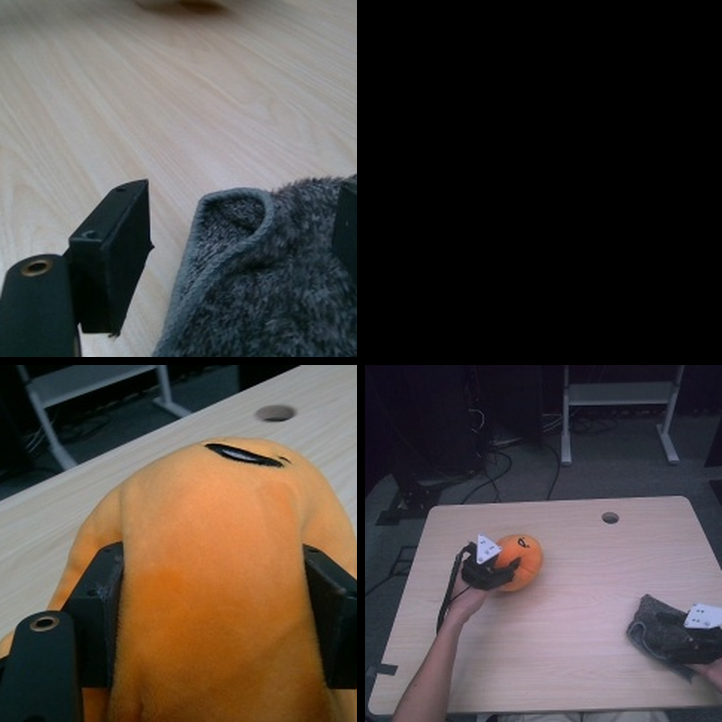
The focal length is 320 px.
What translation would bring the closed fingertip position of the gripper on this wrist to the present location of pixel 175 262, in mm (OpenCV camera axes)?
(-22, 34, 47)

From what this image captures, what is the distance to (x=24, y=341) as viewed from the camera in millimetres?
50

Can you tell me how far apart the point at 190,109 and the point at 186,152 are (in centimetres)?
4.6

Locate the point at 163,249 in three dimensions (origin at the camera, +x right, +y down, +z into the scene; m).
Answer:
(-0.007, 0.035, 0.164)

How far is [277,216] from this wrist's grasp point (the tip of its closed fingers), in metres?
0.032

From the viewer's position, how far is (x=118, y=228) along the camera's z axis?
0.074 m

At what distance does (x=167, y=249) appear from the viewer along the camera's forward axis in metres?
0.164

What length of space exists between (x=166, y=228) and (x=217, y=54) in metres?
0.190

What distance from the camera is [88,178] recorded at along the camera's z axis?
20.0 centimetres

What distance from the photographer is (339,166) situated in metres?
0.191

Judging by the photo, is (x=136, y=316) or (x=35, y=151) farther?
(x=35, y=151)

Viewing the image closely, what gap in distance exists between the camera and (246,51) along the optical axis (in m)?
0.294

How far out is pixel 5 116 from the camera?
0.811ft

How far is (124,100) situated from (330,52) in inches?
7.60

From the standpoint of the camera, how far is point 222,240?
14.8cm

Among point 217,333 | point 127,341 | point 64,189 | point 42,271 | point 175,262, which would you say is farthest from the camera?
point 64,189

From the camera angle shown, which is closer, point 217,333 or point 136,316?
point 217,333

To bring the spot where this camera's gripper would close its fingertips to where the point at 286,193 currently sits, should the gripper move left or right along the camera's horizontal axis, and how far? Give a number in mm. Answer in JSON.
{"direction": "right", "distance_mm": 30}

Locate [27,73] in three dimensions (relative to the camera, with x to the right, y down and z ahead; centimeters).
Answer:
(-12.7, -8.9, 28.8)

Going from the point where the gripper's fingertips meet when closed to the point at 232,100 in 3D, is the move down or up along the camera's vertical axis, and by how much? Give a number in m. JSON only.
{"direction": "up", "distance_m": 0.066}

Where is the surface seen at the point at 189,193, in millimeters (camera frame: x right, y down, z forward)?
(7, 9, 186)

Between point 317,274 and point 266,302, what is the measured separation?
2.3cm

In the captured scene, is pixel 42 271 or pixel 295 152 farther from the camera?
pixel 295 152

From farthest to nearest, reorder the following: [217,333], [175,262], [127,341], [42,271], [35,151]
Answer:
[35,151] → [175,262] → [127,341] → [217,333] → [42,271]

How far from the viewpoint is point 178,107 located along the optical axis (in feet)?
0.794

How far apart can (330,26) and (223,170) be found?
9.40 inches

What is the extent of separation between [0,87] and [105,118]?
102 mm
